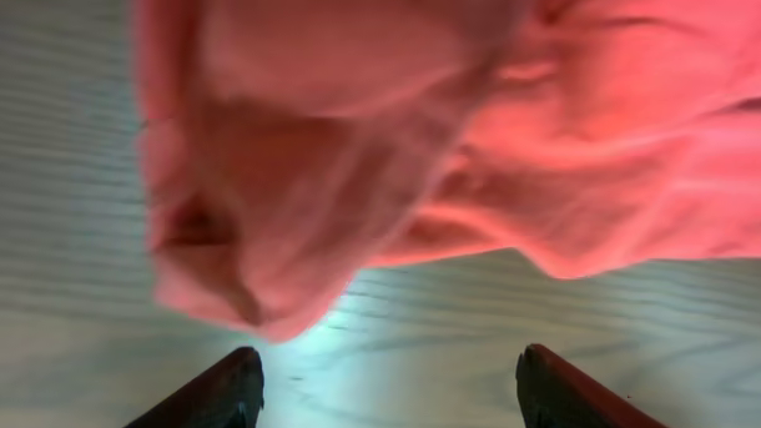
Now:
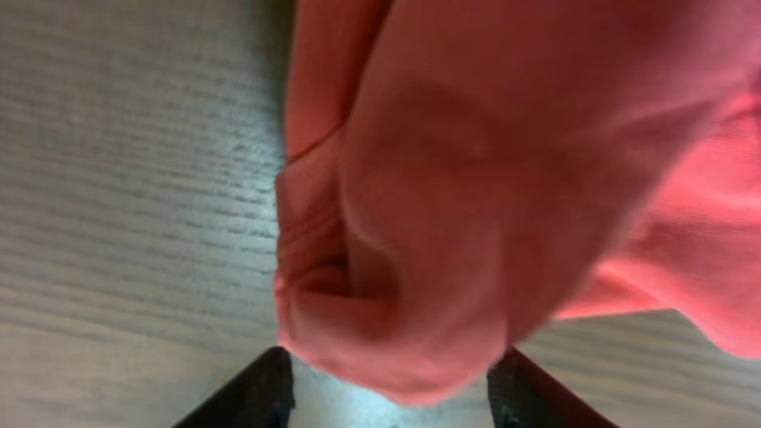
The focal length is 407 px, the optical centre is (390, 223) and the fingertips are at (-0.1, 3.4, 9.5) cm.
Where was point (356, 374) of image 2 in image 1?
[221, 314]
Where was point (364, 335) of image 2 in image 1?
[222, 275]
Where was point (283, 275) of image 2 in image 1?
[155, 234]
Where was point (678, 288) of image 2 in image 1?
[507, 227]
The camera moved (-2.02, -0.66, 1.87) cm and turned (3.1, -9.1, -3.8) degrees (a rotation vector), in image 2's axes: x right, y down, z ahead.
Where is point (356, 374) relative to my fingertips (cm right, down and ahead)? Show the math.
Match in image 1: (221, 314)
Lens distortion: small
Without the rotation = (221, 314) rotated by (-3.1, 9.1, 3.8) degrees = (285, 323)
Disparity in x = 285 - 356 = -71 px
Pixels from centre = 285 - 390 = -105 px
Depth = (focal length * move right - pixels from centre * move ahead) / disparity = (407 * (-2.02) - (-105) * 1.87) / (-71) = (-822.14 - (-196.35)) / (-71) = -625.79 / (-71) = 8.8 cm
Right of the camera = (x - centre x) * depth / focal length = (356 - 390) * 8.8 / 407 = -0.7 cm
Down from the camera = (y - centre y) * depth / focal length = (374 - 223) * 8.8 / 407 = 3.3 cm
Offset = (right, down, depth) - fingertips = (-0.7, 3.3, 8.8) - (-0.1, 3.4, 9.5) = (-0.6, -0.1, -0.7) cm
Between the fingers? yes
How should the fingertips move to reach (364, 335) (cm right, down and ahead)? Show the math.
Match in image 1: (222, 275)
Lens distortion: small
Without the rotation = (222, 275) rotated by (-3.1, 9.1, 3.8) degrees = (289, 286)
Disparity in x = 289 - 364 = -75 px
Pixels from centre = 289 - 390 = -101 px
Depth = (focal length * move right - pixels from centre * move ahead) / disparity = (407 * (-2.02) - (-101) * 1.87) / (-75) = (-822.14 - (-188.87)) / (-75) = -633.27 / (-75) = 8.4 cm
Right of the camera = (x - centre x) * depth / focal length = (364 - 390) * 8.4 / 407 = -0.5 cm
Down from the camera = (y - centre y) * depth / focal length = (335 - 223) * 8.4 / 407 = 2.3 cm
Offset = (right, down, depth) - fingertips = (-0.5, 2.3, 8.4) - (-0.1, 3.4, 9.5) = (-0.4, -1.1, -1.1) cm
Between the fingers? maybe
